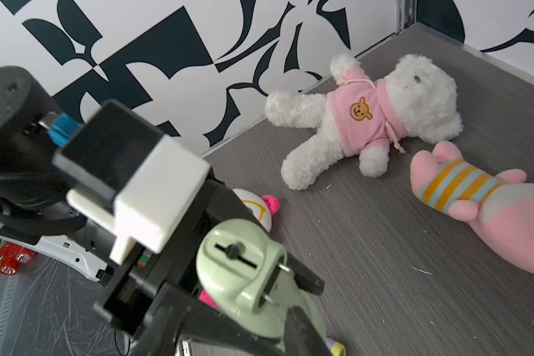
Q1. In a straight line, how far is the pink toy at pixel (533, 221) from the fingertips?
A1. 39 cm

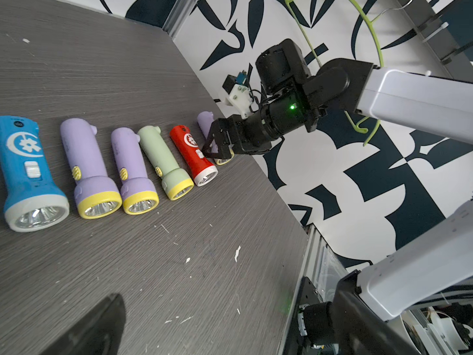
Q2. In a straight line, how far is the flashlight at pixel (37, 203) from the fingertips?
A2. 21 cm

